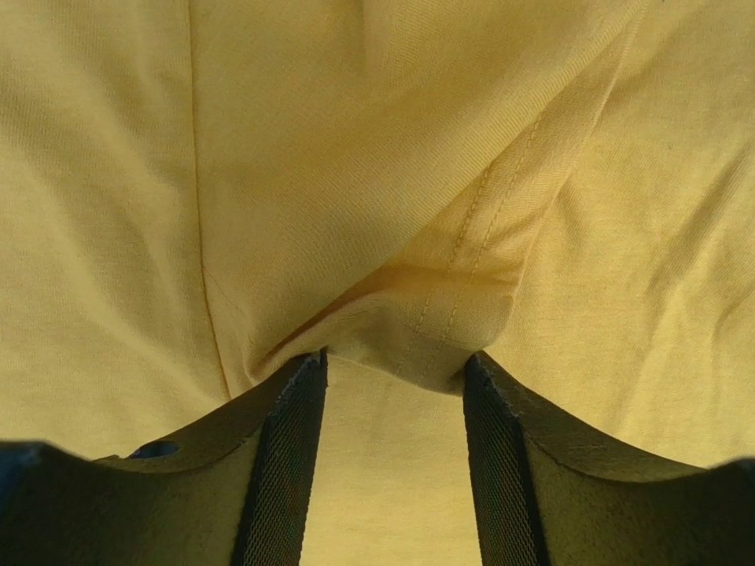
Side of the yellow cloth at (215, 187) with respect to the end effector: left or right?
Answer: left
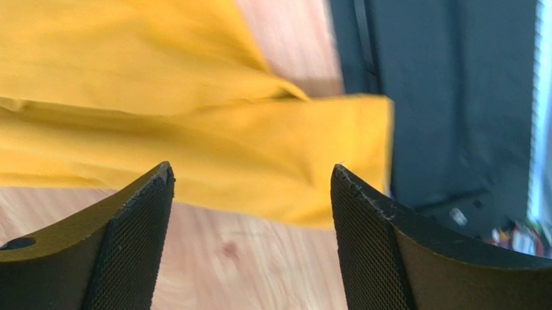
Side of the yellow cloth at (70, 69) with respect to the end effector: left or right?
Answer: left
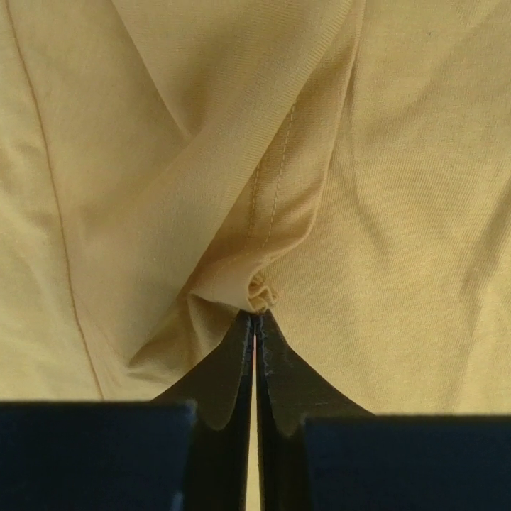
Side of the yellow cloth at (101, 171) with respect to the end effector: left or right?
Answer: left
